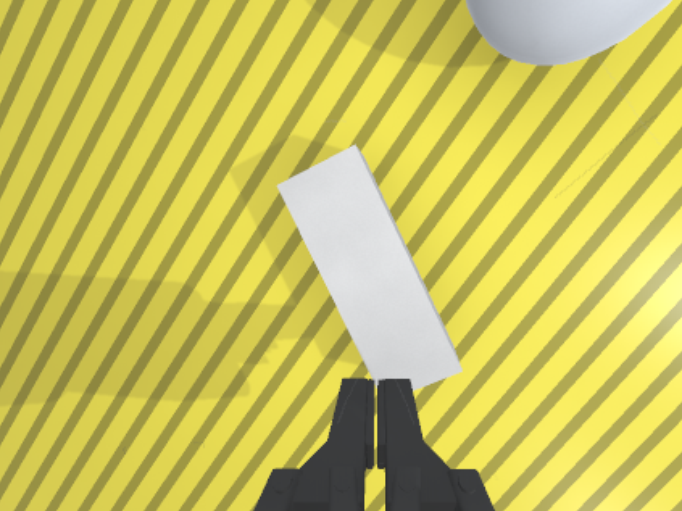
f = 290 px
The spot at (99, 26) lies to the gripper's left.
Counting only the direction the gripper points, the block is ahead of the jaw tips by 2.8 cm.
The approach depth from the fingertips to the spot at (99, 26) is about 10.1 cm.
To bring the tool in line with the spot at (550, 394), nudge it right.
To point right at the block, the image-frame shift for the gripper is up.
